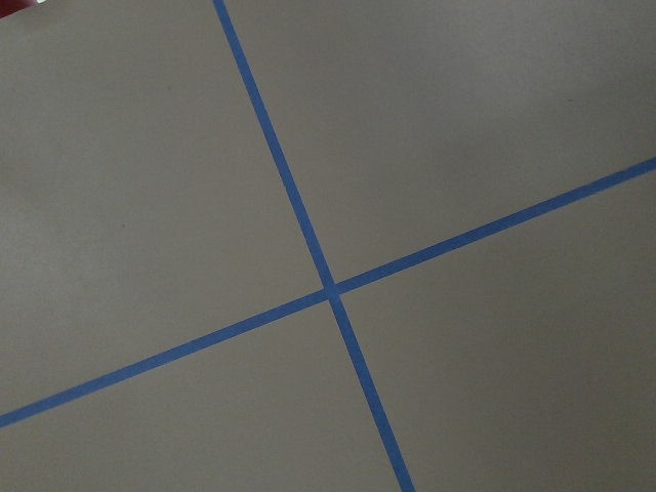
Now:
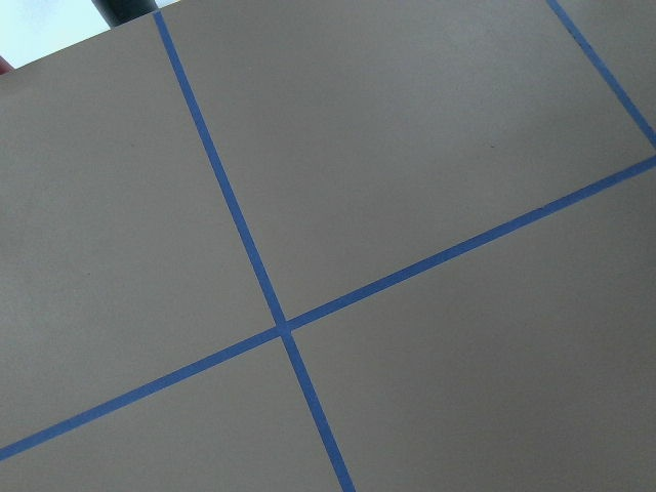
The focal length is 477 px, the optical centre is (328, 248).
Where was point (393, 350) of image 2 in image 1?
[448, 319]
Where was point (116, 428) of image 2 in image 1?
[153, 388]
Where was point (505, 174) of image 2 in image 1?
[576, 137]
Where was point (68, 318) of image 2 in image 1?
[102, 271]
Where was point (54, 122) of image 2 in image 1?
[86, 60]
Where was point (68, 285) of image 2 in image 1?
[102, 236]
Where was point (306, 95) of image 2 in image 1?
[361, 42]
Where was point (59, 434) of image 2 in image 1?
[94, 391]
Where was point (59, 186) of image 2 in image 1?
[92, 130]
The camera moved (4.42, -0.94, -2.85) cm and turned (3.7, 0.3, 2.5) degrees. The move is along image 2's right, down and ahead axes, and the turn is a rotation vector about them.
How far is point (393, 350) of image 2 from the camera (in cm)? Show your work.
In image 1: (448, 319)
Lens distortion: small
Without the rotation = (448, 319) rotated by (-3.7, -0.3, -2.5) degrees = (450, 345)
Parallax in x = 450 - 393 = 57 px
Pixels from centre = 450 - 328 = 122 px
Depth = (focal length * move right - pixels from centre * move ahead) / parallax = (477 * 4.42 - 122 * (-2.85)) / 57 = (2108.34 - (-347.7)) / 57 = 2456.04 / 57 = 43.1 cm
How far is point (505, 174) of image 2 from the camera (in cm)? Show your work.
In image 1: (576, 137)
Lens distortion: small
Without the rotation = (576, 137) rotated by (-3.7, -0.3, -2.5) degrees = (565, 159)
Parallax in x = 565 - 505 = 60 px
Pixels from centre = 565 - 328 = 237 px
Depth = (focal length * move right - pixels from centre * move ahead) / parallax = (477 * 4.42 - 237 * (-2.85)) / 60 = (2108.34 - (-675.45)) / 60 = 2783.79 / 60 = 46.4 cm
